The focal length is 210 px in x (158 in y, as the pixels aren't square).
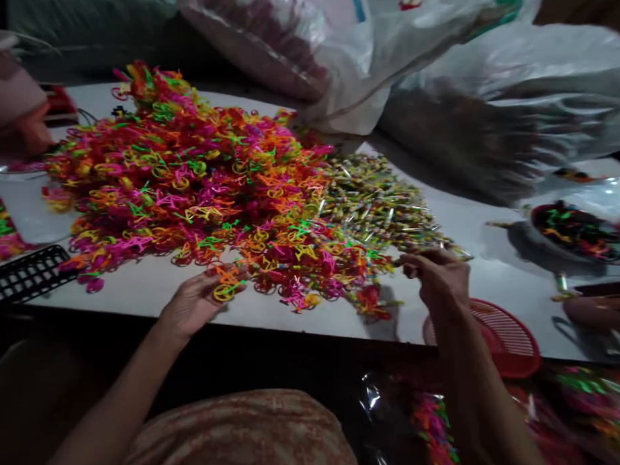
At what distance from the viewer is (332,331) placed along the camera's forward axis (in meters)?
0.367

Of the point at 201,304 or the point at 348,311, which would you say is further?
the point at 348,311

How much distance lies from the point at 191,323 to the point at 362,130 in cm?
75.1

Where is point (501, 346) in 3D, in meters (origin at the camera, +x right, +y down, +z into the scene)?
(0.316, 0.261, 0.445)

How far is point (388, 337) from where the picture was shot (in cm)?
39.1

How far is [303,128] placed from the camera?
0.744 m

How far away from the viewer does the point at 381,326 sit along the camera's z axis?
0.396m

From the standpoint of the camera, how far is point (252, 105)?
0.782m

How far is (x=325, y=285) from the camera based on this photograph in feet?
1.316

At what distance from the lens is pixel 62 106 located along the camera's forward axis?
1.606 feet

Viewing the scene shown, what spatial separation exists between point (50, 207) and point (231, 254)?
16.58 inches

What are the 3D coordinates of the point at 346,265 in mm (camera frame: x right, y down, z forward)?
(63, 83, 433)

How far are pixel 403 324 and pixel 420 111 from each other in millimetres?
710

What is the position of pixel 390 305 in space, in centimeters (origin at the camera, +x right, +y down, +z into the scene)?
(13.7, 17.5, 42.2)

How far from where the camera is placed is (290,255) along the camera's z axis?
1.205 feet

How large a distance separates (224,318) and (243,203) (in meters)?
0.287

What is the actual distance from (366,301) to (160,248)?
1.328 feet

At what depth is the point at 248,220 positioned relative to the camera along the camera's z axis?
1.399ft

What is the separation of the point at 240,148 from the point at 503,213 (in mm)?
715
